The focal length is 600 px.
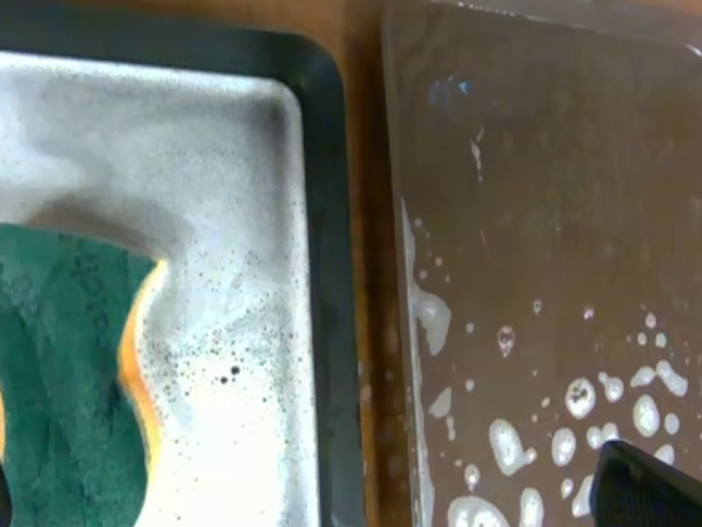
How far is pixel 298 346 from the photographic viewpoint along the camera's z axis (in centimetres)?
29.4

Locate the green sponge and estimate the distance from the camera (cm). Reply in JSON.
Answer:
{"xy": [66, 377], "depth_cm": 22.0}

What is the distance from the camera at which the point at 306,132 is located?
0.306m

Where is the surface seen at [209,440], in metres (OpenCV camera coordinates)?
(-0.066, 0.082, 0.270)

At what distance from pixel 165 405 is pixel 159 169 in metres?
0.110

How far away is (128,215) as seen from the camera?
0.268 meters

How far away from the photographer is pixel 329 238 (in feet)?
1.004

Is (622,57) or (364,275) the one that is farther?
(622,57)

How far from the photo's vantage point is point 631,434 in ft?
1.246

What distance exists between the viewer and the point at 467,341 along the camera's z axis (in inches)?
13.32

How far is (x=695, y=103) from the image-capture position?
1.467 feet

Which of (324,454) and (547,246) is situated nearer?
(324,454)

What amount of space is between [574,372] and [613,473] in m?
0.291

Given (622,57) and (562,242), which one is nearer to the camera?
(562,242)

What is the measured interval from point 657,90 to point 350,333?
29.6 centimetres

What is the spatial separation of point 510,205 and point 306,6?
165 millimetres

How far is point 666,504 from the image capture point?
8.1 centimetres

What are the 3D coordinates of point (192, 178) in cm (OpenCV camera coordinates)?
(-7.7, -4.1, 28.2)
